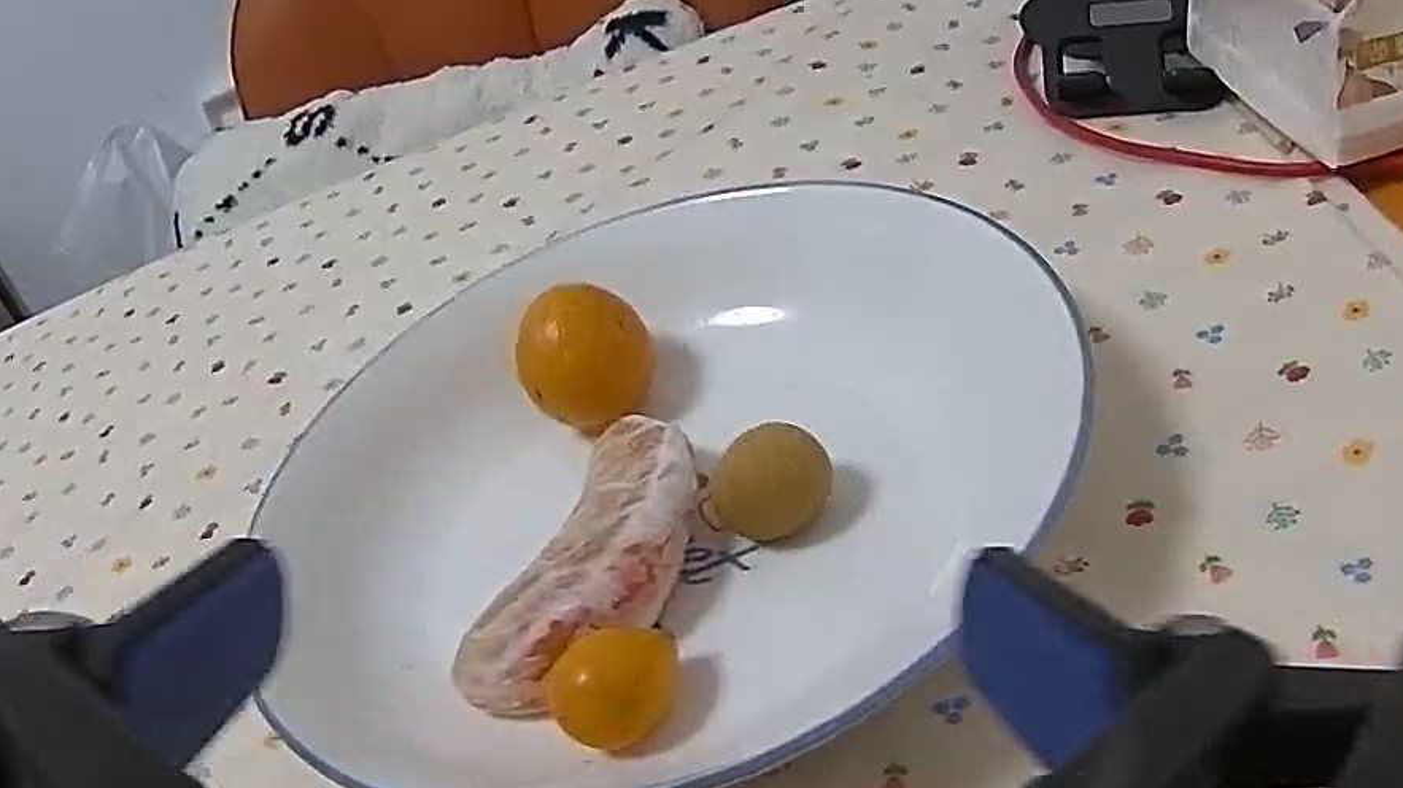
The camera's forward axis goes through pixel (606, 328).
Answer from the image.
Operator: What would the coordinates of the pale orange peeled segment be in the camera's reference frame (x right, y down, z forward), in centimetres?
Robot: (-0.4, 6.1, 24.9)
